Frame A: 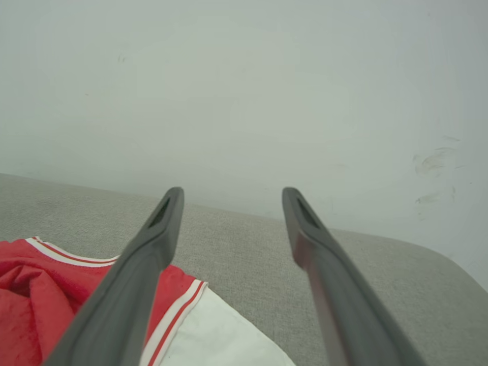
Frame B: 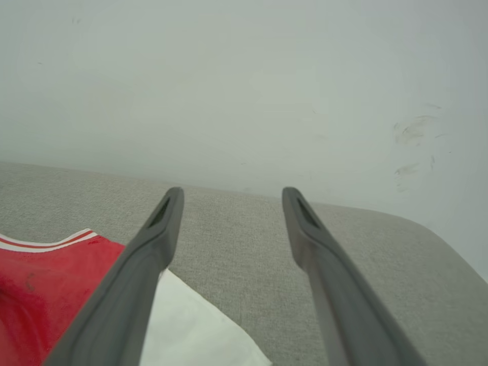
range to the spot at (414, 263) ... 323 mm
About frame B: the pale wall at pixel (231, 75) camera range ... 510 mm
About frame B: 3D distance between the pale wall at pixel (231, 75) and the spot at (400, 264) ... 439 mm
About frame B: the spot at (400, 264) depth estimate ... 314 mm
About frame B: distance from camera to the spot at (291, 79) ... 507 mm
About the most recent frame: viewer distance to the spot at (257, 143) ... 572 mm
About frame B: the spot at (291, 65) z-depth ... 496 mm
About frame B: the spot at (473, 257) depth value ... 682 mm
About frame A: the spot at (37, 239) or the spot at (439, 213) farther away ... The spot at (439, 213)
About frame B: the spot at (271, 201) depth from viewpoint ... 418 mm
